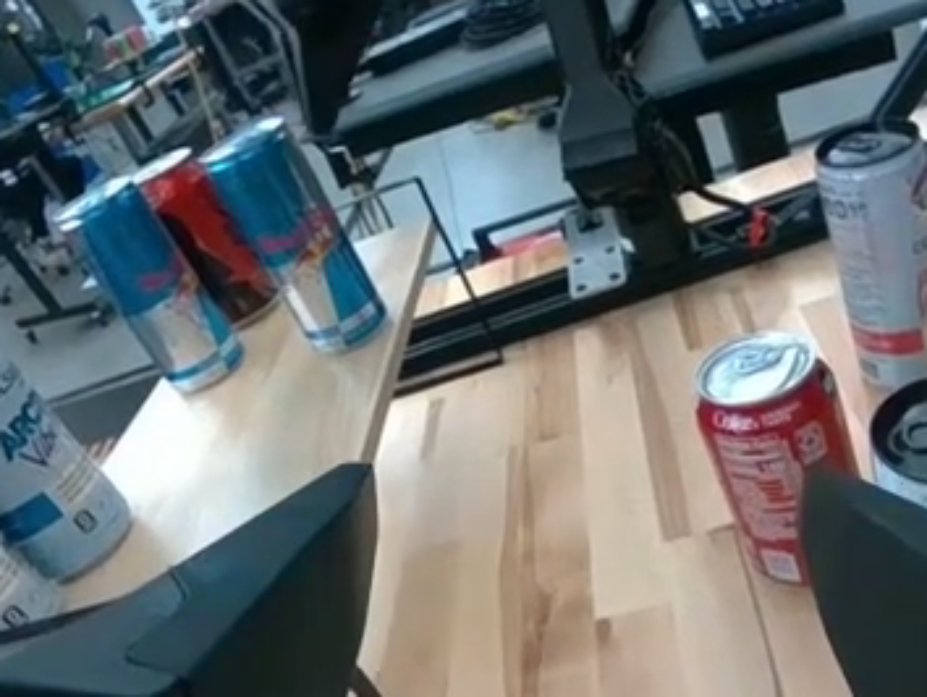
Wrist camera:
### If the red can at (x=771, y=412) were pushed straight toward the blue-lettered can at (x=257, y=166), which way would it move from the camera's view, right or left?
left

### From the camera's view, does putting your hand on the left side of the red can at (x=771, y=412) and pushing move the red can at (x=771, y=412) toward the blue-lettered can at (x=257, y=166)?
no

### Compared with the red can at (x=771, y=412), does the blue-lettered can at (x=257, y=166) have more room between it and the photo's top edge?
no

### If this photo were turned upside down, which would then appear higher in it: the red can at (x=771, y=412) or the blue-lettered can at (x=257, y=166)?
the red can

